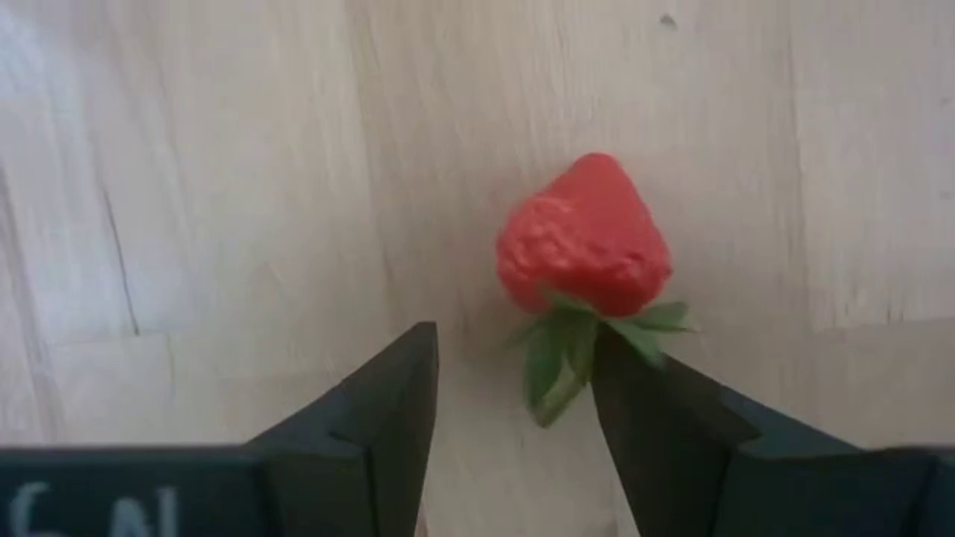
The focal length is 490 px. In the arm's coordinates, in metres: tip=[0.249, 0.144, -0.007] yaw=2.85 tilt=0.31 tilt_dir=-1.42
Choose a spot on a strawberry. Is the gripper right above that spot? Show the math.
Strawberry: pixel (582, 237)
Going straight down, the gripper lands at: (522, 349)
Gap right in the picture ≈ 0.012 m
Gap up in the picture ≈ 0.026 m
Picture right, in the arm's axes = (cos(yaw), sin(yaw)) = (cos(2.85), sin(2.85)) = (-0.958, 0.287)
Picture up, in the arm's axes = (-sin(yaw), cos(yaw)) = (-0.287, -0.958)
Move = gap right × picture right + gap up × picture up = 0.012 × (-0.958, 0.287) + 0.026 × (-0.287, -0.958) = (-0.019, -0.021) m
New position = tip + move = (0.249, 0.144) + (-0.019, -0.021) = (0.230, 0.123) m
Distance to move = √((-0.019)² + (-0.021)²) = 0.028 m
Lined up (within 0.02 m)? 0.028 ≥ 0.02, so no
